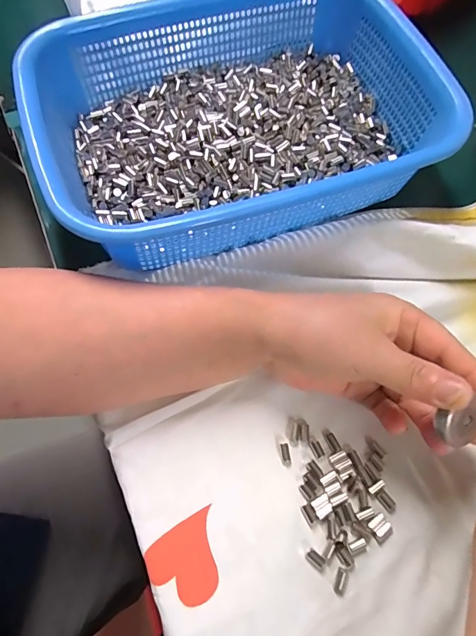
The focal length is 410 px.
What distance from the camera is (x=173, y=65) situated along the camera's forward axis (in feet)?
1.16

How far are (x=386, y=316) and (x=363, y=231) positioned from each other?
0.08m

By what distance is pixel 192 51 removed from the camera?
13.75 inches

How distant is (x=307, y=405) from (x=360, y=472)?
51mm

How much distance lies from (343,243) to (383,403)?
11.1cm

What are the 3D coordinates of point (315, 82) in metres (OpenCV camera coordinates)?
(0.067, -0.203, 0.357)

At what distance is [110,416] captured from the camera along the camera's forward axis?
26.2cm

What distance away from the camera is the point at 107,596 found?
411 mm

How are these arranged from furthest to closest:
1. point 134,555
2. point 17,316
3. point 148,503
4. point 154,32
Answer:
point 134,555 > point 154,32 > point 148,503 > point 17,316

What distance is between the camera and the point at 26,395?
0.760 ft

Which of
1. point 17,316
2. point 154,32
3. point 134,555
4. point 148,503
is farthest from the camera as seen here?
point 134,555

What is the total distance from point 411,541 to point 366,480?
0.130ft

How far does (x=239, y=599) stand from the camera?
23.1 centimetres

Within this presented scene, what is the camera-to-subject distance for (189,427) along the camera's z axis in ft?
0.86

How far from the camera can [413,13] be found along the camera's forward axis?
409mm

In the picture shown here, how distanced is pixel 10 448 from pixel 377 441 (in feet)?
1.24

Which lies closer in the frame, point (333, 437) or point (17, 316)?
point (17, 316)

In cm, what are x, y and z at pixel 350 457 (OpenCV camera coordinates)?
(7.0, 8.6, 25.9)

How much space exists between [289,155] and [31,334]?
0.23 m

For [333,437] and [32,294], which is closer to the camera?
[32,294]

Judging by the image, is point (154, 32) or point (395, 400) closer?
point (395, 400)

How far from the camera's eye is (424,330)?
228 millimetres

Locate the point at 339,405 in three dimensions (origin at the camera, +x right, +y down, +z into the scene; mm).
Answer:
(67, 58, 275)
